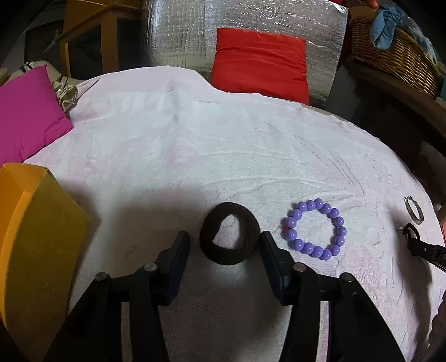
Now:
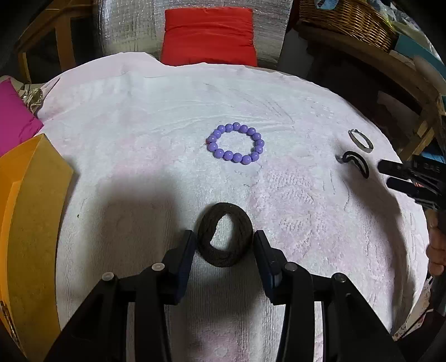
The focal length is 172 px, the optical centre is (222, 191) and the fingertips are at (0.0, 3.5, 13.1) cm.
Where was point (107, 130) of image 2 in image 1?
[144, 165]
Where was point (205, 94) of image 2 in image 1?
[269, 138]
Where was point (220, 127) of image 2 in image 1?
[301, 206]
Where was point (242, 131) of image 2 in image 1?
[323, 211]
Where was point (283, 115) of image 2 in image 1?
[354, 182]
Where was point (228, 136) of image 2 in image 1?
[308, 217]
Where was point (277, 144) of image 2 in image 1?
[355, 230]
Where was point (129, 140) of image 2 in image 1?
[173, 195]
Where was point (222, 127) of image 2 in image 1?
[304, 206]
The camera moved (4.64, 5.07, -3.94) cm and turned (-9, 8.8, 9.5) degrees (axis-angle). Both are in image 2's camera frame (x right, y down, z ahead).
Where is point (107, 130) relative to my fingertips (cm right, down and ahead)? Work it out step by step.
Match in image 1: (144, 165)
Lens distortion: too large to triangulate
Depth: about 19.6 cm
Right of the camera: about -16.7 cm
Down from the camera: about -8.8 cm
From the fingertips = (right, down, depth) - fingertips = (-16.7, -8.8, 19.6) - (0.0, 3.5, 13.1) = (-16.7, -12.3, 6.5) cm
Between the fingers? no
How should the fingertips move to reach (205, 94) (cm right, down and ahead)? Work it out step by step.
Match in image 1: (269, 138)
Lens distortion: too large to triangulate
Depth: about 26.3 cm
Right of the camera: about -2.9 cm
Down from the camera: about -16.9 cm
From the fingertips = (right, down, depth) - fingertips = (-2.9, -16.9, 26.3) - (0.0, 3.5, 13.1) = (-2.9, -20.4, 13.2) cm
Between the fingers? no
